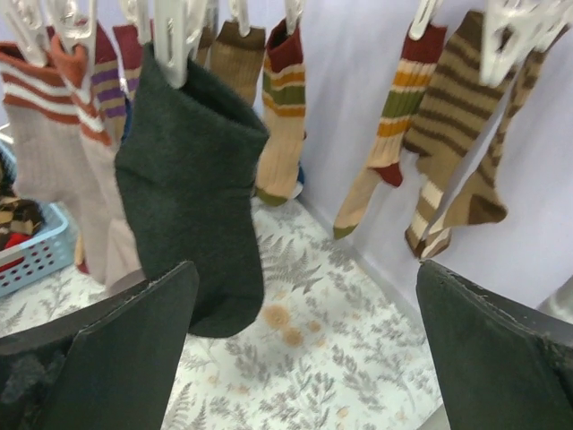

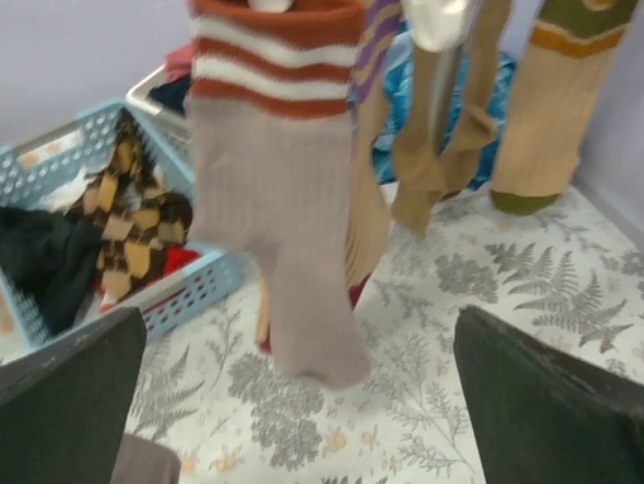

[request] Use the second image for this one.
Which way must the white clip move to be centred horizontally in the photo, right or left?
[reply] left
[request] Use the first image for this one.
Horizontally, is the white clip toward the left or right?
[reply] left
